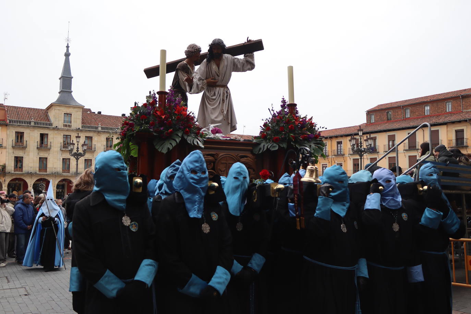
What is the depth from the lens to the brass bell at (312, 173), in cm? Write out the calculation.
Opposite edges: (300, 180), (321, 180)
Real size across the line of sight ~ 21.0 cm
Apparent size = 321 - 300 = 21 px
Focal length ~ 410 px
Depth = focal length * real size / apparent size = 410 * 21.0 / 21 = 410.0 cm
